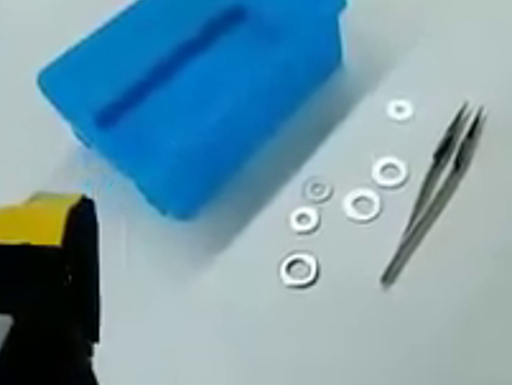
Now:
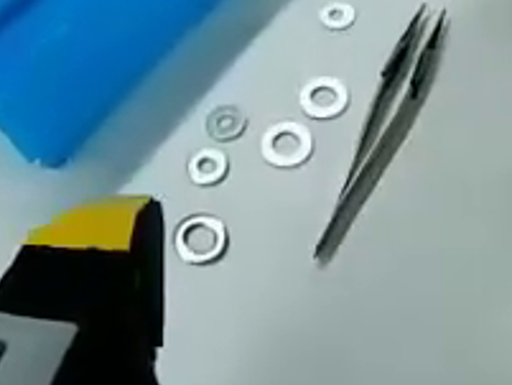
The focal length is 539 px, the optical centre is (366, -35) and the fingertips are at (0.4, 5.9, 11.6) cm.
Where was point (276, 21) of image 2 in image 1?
[353, 113]
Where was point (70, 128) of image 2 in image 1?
[197, 190]
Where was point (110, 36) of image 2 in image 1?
[234, 127]
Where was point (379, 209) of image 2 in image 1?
[429, 250]
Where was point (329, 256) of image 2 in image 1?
[392, 282]
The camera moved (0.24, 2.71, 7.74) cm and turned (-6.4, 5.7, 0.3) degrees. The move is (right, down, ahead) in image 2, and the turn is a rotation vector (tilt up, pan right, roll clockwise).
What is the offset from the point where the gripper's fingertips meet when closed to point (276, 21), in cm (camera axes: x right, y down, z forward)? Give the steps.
In image 1: (353, 113)
Lens distortion: too large to triangulate
Depth by eye ~ 24.1 cm
Right of the camera = (x - centre x) * depth / focal length = (276 - 366) * 24.1 / 539 = -4.0 cm
Down from the camera = (y - centre y) * depth / focal length = (21 - (-35)) * 24.1 / 539 = 2.5 cm
From the fingertips = (right, down, depth) - fingertips = (-4.0, 2.5, 24.1) - (0.4, 5.9, 11.6) = (-4.4, -3.4, 12.5) cm
Between the fingers? no
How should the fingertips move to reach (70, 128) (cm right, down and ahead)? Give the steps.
In image 1: (197, 190)
Lens distortion: too large to triangulate
Depth by eye ~ 17.9 cm
Right of the camera ~ -11.5 cm
Down from the camera ~ 6.3 cm
From the fingertips = (right, down, depth) - fingertips = (-11.5, 6.3, 17.9) - (0.4, 5.9, 11.6) = (-11.9, 0.4, 6.3) cm
Between the fingers? no
